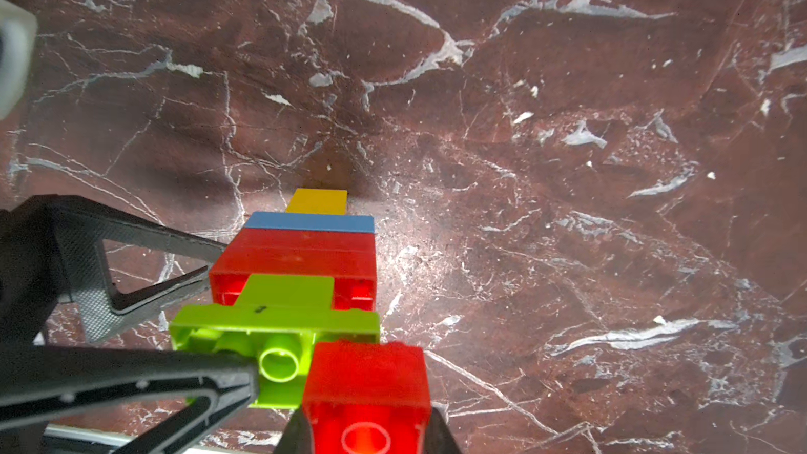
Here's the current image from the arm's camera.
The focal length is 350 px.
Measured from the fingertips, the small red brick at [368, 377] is 1.4 cm away.
